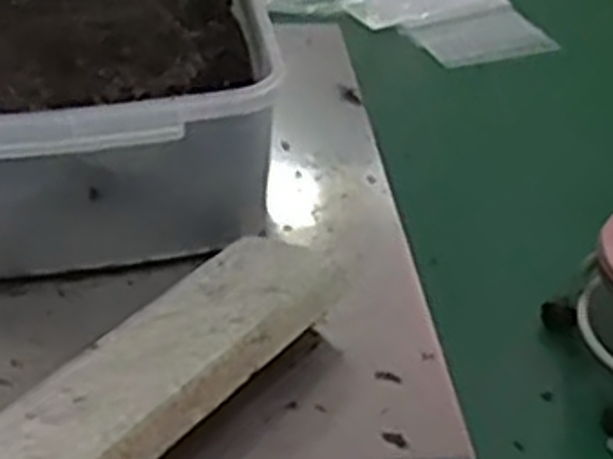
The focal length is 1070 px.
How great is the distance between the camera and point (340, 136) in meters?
0.99

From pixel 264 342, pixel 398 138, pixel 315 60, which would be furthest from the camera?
pixel 398 138

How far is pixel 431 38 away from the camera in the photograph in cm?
259.2

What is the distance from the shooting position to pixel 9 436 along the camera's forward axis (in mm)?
636

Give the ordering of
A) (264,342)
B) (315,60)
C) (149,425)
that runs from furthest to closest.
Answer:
(315,60) > (264,342) > (149,425)

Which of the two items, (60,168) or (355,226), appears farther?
(355,226)

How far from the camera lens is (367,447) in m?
0.67

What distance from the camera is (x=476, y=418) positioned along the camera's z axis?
1.57 metres

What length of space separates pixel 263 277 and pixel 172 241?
0.12 m

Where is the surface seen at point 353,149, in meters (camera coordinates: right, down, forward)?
(0.042, -0.072, 0.962)

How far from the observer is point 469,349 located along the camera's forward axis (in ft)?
5.51

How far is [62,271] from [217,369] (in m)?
0.20

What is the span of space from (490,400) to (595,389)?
16.4 cm

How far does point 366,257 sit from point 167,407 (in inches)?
9.65

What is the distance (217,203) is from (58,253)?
120 millimetres

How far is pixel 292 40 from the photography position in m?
1.16

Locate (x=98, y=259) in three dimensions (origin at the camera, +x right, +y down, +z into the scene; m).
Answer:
(-0.152, 0.021, 0.802)

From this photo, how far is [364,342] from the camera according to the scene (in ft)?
2.47

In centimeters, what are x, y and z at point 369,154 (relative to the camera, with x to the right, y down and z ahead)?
(5.6, -6.6, 93.8)

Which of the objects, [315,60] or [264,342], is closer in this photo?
[264,342]

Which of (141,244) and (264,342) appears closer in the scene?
(264,342)

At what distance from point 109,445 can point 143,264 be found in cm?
23.1

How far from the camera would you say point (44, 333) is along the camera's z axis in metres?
0.75
